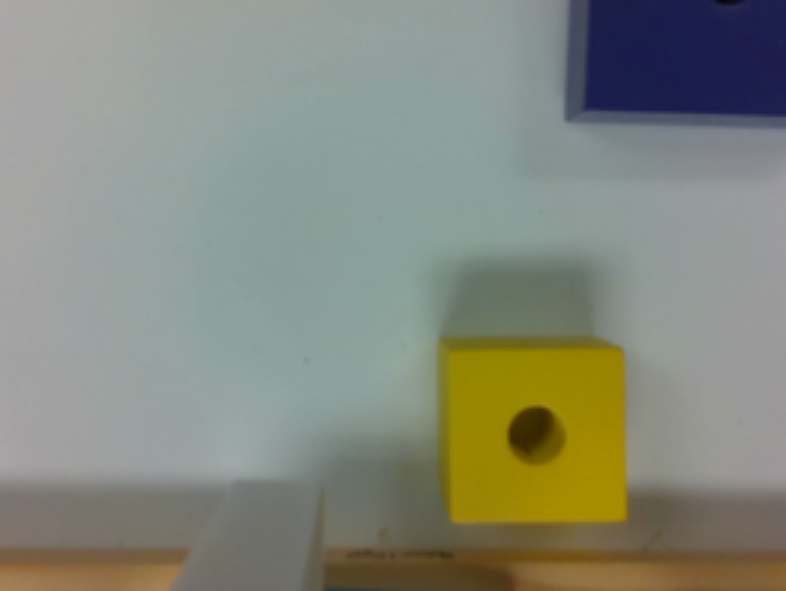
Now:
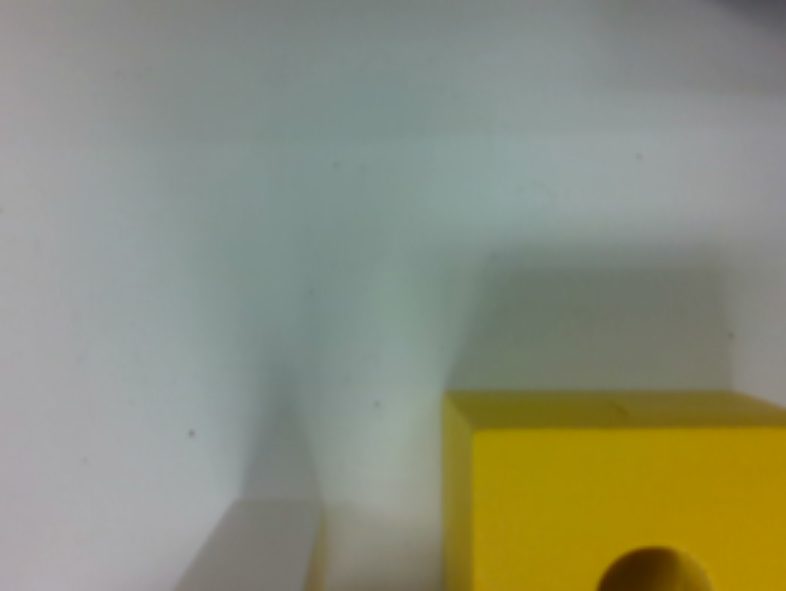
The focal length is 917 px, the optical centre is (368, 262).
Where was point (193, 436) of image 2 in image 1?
[306, 361]
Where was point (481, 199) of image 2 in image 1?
[457, 235]
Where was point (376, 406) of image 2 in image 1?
[402, 345]
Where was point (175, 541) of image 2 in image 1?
[297, 416]
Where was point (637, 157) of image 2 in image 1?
[540, 212]
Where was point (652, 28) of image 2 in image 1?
[547, 144]
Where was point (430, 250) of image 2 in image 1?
[430, 262]
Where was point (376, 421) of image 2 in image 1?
[402, 353]
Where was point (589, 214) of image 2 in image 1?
[515, 242]
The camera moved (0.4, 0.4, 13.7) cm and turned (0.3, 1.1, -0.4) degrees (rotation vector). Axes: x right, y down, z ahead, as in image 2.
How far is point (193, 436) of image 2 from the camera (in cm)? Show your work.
In image 1: (306, 361)
Lens distortion: small
Corrected for the turn = (306, 361) rotated by (-0.3, -1.1, 0.4) degrees = (288, 366)
Disparity in x = 288 - 193 = 95 px
Pixels from centre = 288 - 368 = -80 px
Depth = (focal length * move right - pixels from centre * move ahead) / disparity = (917 * 0.4 - (-80) * 13.7) / 95 = (366.8 - (-1096)) / 95 = 1462.8 / 95 = 15.4 cm
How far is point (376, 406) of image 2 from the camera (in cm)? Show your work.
In image 1: (402, 345)
Lens distortion: small
Corrected for the turn = (402, 345) rotated by (-0.3, -1.1, 0.4) degrees = (384, 350)
Disparity in y = 350 - 406 = -56 px
Pixels from centre = 350 - 262 = 88 px
Depth = (focal length * move down - pixels from centre * move ahead) / disparity = (917 * 0.4 - 88 * 13.7) / (-56) = (366.8 - 1205.6) / (-56) = -838.8 / (-56) = 15.0 cm
